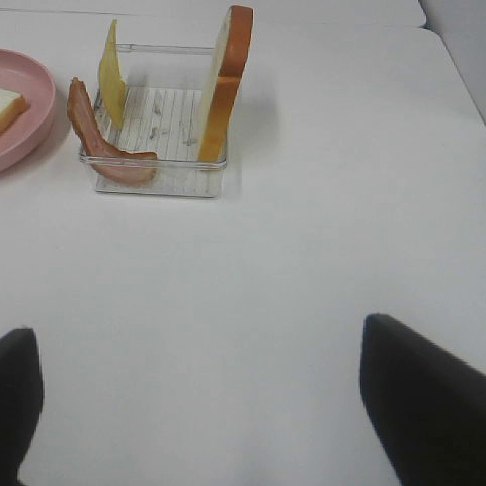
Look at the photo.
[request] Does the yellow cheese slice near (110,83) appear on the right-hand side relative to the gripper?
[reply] nope
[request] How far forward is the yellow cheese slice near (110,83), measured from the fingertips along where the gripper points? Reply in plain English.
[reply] Looking down the gripper's axis, the fingertips are behind the yellow cheese slice near (110,83) by 441 millimetres.
